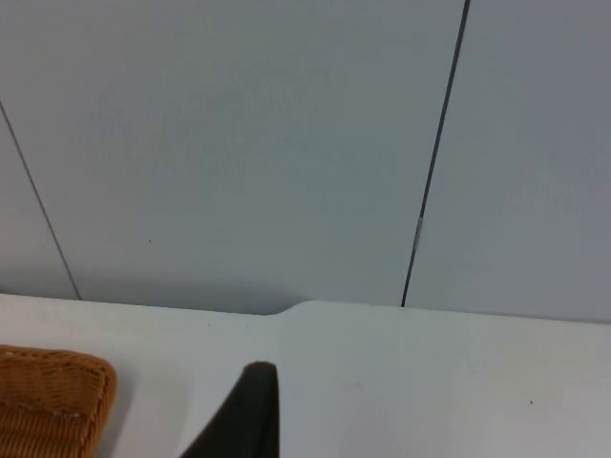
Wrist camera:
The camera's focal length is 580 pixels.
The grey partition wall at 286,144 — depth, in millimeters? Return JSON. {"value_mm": 549}
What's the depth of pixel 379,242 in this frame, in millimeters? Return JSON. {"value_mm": 636}
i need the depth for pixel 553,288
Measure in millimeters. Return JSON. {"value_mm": 666}
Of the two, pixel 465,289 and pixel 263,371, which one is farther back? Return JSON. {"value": "pixel 465,289"}
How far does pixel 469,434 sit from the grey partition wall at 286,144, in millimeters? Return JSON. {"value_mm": 344}
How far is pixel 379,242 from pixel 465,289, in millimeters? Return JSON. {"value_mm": 127}
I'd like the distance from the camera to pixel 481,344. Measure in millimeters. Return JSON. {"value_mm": 677}
